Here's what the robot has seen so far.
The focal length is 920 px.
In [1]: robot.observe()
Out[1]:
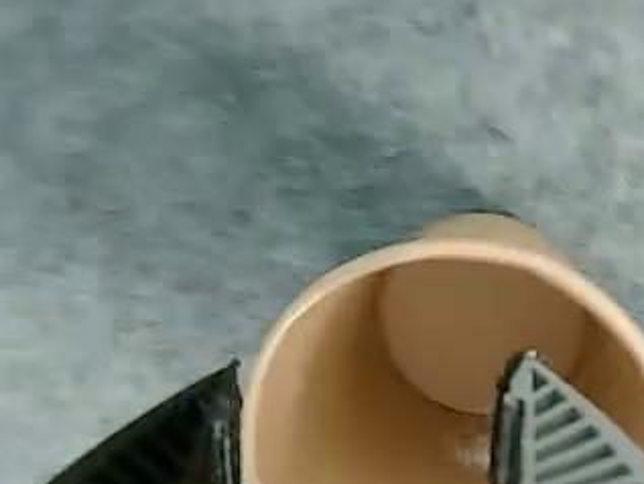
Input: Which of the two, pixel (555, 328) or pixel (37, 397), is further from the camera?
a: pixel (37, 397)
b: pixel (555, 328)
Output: a
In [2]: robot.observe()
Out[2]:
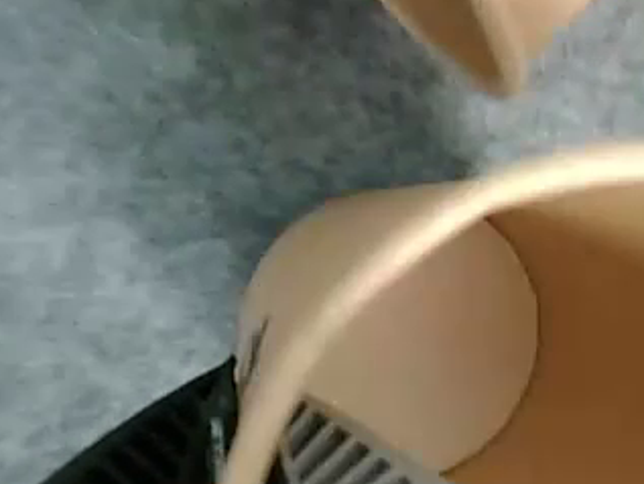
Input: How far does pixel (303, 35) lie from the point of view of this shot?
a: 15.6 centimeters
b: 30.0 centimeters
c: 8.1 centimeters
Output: a
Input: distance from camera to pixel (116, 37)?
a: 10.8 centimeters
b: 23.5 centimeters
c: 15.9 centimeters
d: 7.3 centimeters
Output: c
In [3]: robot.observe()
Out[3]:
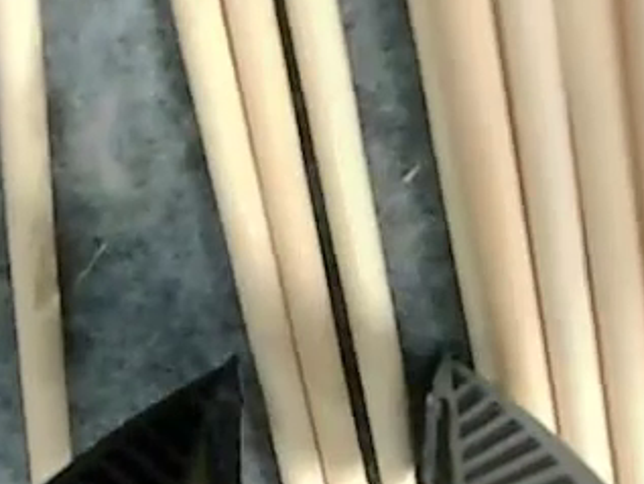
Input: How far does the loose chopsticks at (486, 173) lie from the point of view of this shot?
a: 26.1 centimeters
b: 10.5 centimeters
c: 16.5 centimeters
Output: b
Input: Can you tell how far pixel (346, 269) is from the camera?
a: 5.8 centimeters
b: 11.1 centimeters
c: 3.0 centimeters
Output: b
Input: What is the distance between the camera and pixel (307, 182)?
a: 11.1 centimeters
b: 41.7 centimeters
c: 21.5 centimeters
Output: a
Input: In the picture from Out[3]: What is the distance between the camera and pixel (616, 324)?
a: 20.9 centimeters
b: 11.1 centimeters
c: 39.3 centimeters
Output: b
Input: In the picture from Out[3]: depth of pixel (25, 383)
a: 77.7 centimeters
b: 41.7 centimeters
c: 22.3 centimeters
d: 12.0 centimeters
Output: d
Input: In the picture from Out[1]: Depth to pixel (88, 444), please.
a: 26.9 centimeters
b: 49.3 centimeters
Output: a
